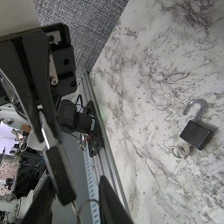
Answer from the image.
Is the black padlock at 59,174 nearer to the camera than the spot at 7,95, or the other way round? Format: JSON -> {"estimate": "black padlock at 59,174"}
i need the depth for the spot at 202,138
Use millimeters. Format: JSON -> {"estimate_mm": 227}
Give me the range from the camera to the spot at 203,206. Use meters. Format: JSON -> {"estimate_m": 0.220}
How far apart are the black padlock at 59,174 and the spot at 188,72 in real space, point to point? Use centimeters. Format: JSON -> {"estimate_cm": 27.4}
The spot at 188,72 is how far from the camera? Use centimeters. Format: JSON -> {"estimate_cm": 27.7}
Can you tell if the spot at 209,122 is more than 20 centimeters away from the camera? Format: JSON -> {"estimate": true}
